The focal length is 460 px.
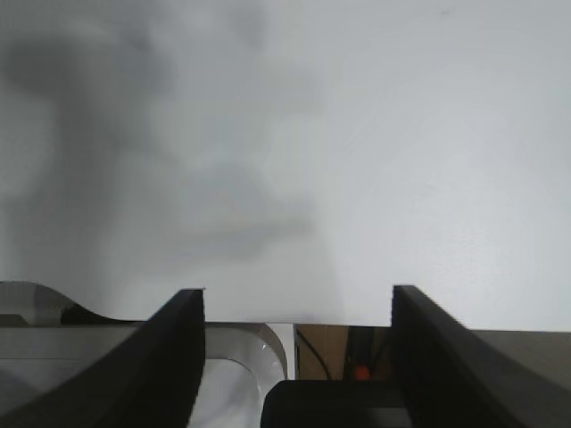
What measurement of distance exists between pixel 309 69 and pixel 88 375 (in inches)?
8.20

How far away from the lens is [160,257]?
0.870 ft

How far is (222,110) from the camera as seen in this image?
0.258m

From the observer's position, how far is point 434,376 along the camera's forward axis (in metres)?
0.092

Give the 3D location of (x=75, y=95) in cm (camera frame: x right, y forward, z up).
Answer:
(-12.0, 26.1, 6.1)

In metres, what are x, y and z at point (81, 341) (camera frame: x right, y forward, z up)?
(-0.177, 0.394, -0.118)

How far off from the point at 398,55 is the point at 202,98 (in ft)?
0.362

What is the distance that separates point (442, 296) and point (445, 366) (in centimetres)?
18.3

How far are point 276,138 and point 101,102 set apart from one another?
0.331 ft

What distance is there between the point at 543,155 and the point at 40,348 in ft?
1.339

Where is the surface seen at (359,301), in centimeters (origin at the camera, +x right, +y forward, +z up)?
(4.1, 26.1, -5.6)

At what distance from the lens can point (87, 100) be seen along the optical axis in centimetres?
26.1

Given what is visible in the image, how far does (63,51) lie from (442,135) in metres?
0.216

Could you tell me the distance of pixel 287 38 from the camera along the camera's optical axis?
253 millimetres

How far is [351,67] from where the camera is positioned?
9.94 inches

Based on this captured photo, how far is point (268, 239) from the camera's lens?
0.261 meters

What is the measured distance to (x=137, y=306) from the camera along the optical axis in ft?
0.879

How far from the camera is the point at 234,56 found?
255 millimetres
